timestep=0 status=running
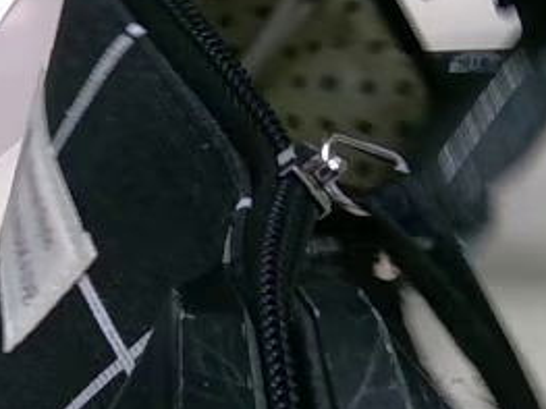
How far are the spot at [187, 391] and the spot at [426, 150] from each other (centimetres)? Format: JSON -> {"answer_cm": 8.2}
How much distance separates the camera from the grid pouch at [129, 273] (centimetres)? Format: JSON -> {"answer_cm": 11.8}
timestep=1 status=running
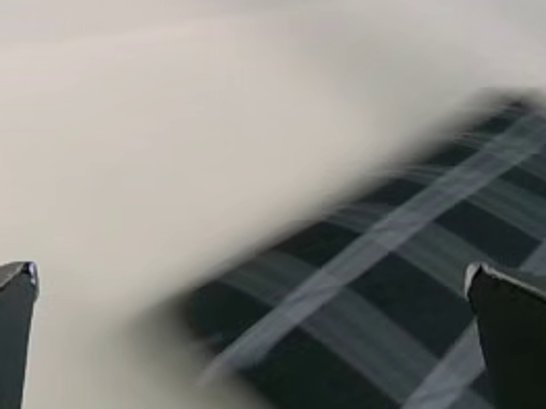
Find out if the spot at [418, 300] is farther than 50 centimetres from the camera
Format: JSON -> {"answer": false}
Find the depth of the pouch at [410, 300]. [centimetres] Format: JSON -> {"answer_cm": 21.5}
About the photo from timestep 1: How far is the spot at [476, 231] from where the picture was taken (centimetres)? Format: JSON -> {"answer_cm": 25.8}
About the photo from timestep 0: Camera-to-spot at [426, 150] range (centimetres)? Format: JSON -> {"answer_cm": 13.9}
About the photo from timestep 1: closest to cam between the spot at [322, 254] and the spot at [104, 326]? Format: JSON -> {"answer": "spot at [104, 326]"}
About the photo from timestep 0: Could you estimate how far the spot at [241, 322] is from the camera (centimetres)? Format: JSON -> {"answer_cm": 7.6}
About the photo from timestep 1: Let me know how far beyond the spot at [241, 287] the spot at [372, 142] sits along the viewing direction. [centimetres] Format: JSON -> {"answer_cm": 8.5}
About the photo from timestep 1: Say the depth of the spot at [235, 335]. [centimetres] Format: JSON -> {"answer_cm": 18.1}
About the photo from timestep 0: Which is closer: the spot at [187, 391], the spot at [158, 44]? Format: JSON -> {"answer": "spot at [187, 391]"}
